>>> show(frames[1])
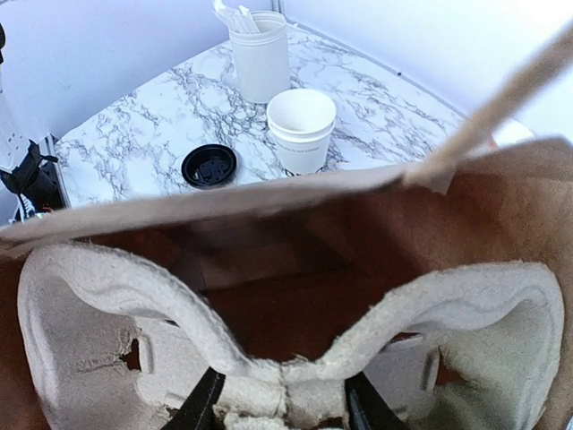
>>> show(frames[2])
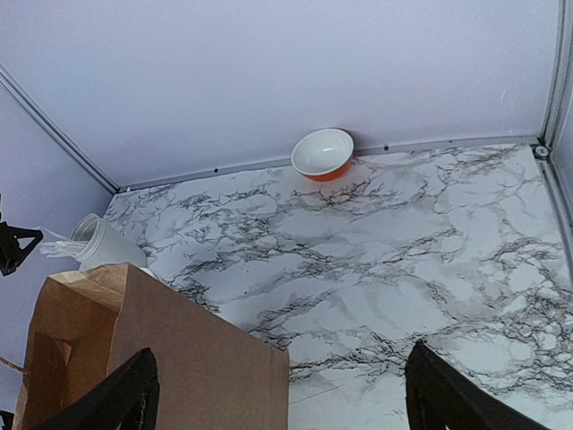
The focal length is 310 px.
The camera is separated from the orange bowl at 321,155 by 23 inches.
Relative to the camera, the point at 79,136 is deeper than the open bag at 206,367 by 21 inches.
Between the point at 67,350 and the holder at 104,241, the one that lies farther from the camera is the holder at 104,241.
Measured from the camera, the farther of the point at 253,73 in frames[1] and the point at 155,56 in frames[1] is the point at 155,56 in frames[1].
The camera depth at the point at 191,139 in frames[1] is 21 inches.
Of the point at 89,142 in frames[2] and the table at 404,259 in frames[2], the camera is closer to the table at 404,259 in frames[2].
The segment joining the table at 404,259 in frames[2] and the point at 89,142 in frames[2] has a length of 34 inches.
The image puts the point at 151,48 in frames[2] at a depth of 19 inches.
